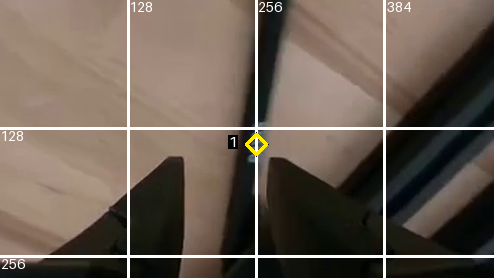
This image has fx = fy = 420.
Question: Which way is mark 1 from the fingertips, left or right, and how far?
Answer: 16 mm right

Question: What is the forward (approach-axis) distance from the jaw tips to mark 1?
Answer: 57 mm

